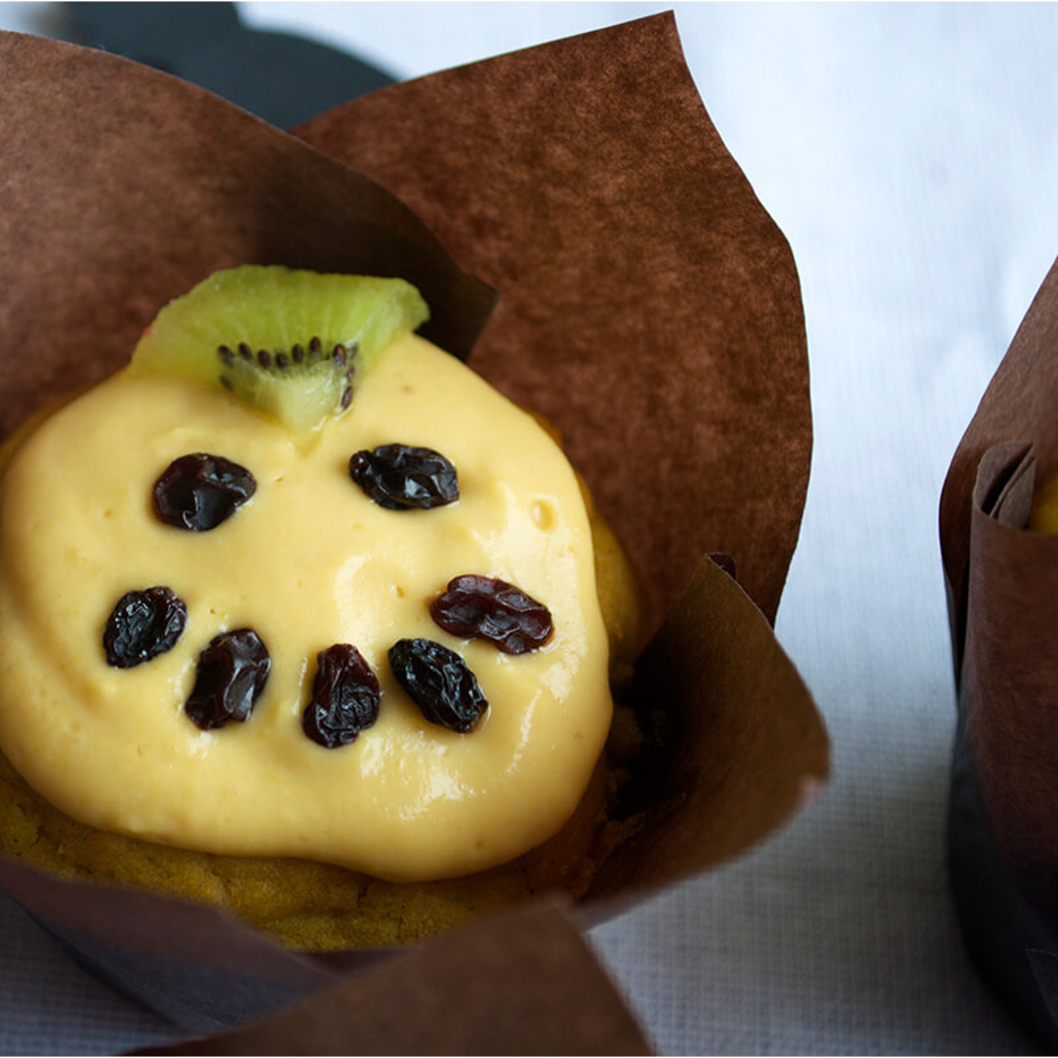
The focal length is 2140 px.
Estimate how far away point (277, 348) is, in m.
0.213
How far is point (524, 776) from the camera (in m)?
0.192
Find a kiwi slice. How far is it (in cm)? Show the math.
Pixel: (282, 335)
Opposite edges: (132, 355), (427, 316)
Size in the image = √((427 − 132)² + (355 − 316)²) = 298 px
Physical size ≈ 3.0 cm
Distance from the camera = focal length × physical size / size in the image = 2140 × 3.0 / 298 = 21.5 cm
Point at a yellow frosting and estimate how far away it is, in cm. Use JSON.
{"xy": [296, 612], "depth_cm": 19.4}
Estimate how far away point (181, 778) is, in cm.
18.9
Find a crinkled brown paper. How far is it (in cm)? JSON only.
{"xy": [570, 341], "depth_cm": 22.8}
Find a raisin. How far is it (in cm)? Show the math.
Pixel: (492, 614)
Opposite edges: (435, 597), (550, 631)
Size in the image = √((550 − 435)² + (631 − 597)²) = 120 px
Physical size ≈ 1.1 cm
Distance from the camera = focal length × physical size / size in the image = 2140 × 1.1 / 120 = 19.6 cm
